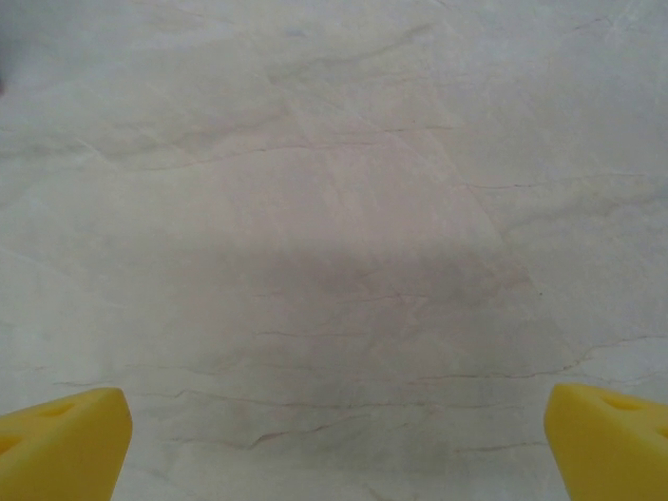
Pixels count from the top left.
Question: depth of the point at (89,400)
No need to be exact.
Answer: 8 cm.

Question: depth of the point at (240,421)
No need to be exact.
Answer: 15 cm.

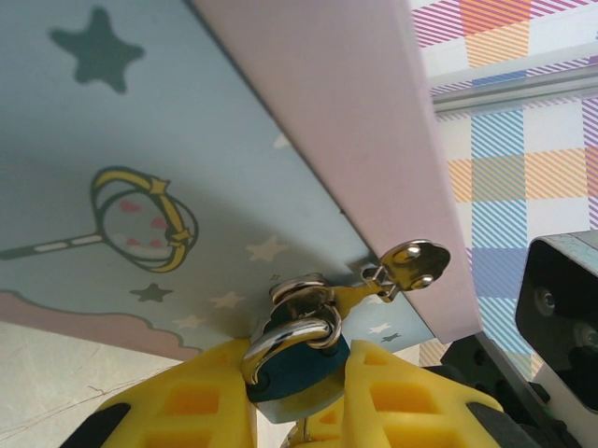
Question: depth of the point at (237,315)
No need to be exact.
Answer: 9 cm.

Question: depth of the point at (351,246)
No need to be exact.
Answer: 7 cm.

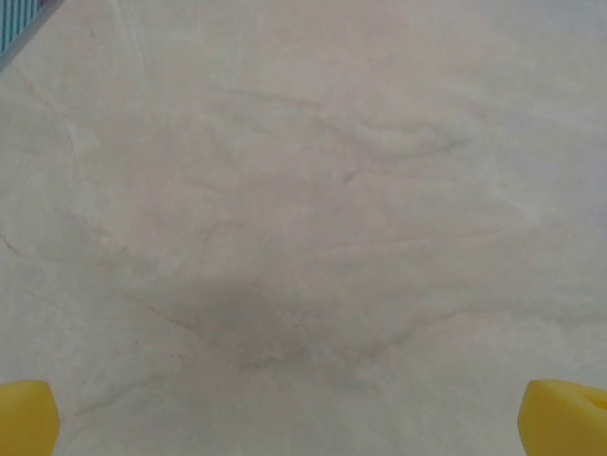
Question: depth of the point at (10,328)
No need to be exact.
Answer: 22 cm.

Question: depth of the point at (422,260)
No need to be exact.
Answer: 25 cm.

